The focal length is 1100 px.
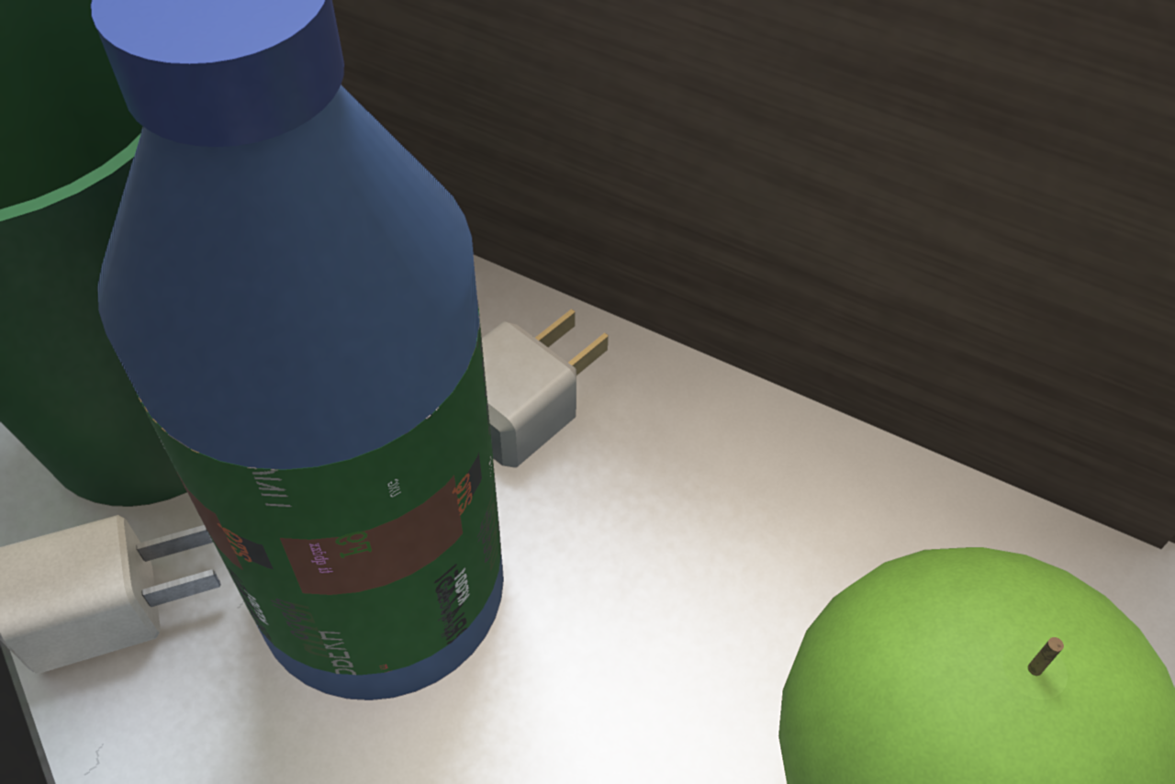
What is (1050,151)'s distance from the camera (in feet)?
0.72

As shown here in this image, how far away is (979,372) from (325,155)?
179 mm

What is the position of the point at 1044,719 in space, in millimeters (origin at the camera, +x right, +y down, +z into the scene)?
(76, 55, 184)

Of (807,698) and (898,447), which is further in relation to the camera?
(898,447)

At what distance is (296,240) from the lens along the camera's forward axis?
15.5 centimetres

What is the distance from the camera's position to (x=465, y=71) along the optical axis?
0.29m

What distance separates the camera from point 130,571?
0.25m

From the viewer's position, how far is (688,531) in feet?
0.93

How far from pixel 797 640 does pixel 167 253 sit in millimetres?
175

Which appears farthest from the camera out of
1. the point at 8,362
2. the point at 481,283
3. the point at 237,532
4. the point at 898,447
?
the point at 481,283

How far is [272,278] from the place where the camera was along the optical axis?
0.16 meters

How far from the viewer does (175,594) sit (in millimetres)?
258

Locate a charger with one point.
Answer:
(88, 591)

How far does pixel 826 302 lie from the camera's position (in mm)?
280

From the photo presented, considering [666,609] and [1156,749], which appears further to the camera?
[666,609]

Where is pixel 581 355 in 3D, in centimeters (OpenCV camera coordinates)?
(-0.2, -1.0, 30.1)

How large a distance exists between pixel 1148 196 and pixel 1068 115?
2.3 cm

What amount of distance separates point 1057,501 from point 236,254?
22.5cm

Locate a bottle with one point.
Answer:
[304, 341]
